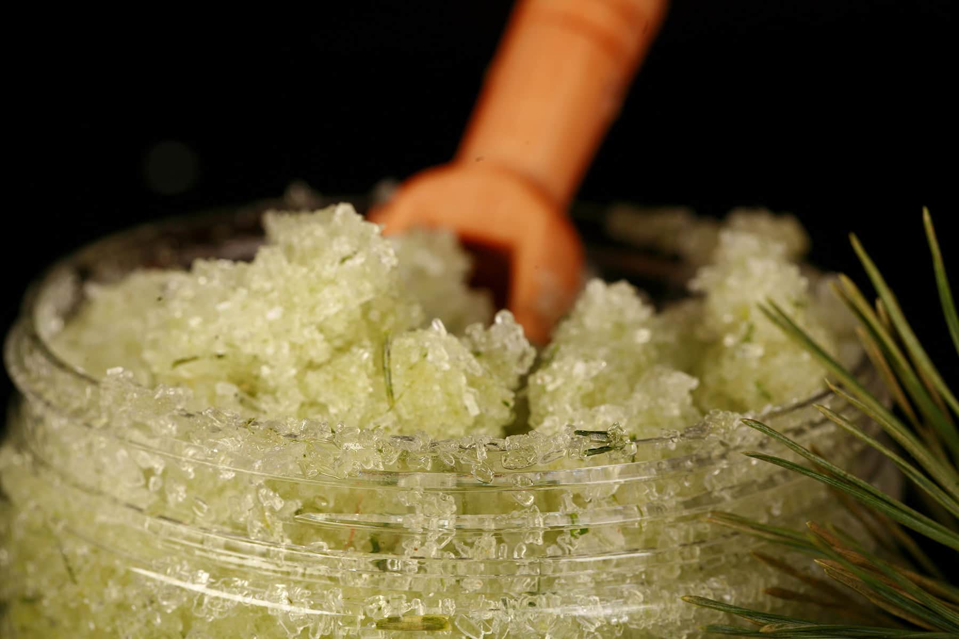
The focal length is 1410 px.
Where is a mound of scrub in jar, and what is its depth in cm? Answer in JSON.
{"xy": [440, 336], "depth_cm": 10.9}
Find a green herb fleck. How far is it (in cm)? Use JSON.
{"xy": [414, 623], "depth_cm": 10.4}
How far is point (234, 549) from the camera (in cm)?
10.7
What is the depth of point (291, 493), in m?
0.106
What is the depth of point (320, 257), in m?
0.112
